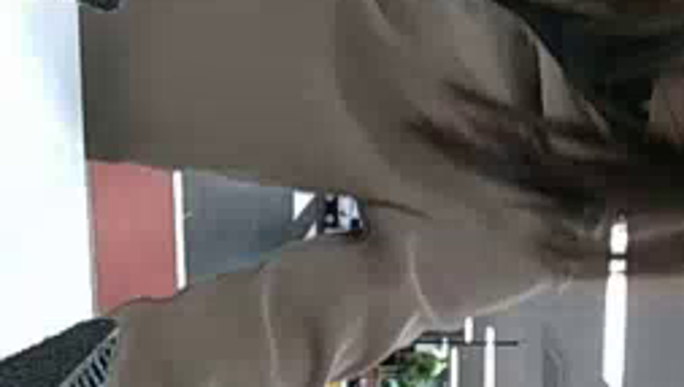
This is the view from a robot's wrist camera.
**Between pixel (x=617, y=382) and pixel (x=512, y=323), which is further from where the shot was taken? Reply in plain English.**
Comparing how far pixel (x=512, y=323) and pixel (x=617, y=382) are from the camera, the farther is pixel (x=512, y=323).

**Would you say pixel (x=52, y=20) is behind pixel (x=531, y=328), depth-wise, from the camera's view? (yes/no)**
No.

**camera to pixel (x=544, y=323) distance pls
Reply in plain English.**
The distance between the lens and pixel (x=544, y=323) is 19.8 feet.

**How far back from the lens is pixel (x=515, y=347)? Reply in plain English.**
The camera sees pixel (x=515, y=347) at a depth of 24.1 feet.

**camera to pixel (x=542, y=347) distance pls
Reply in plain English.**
Pixel (x=542, y=347) is at a depth of 20.2 feet.

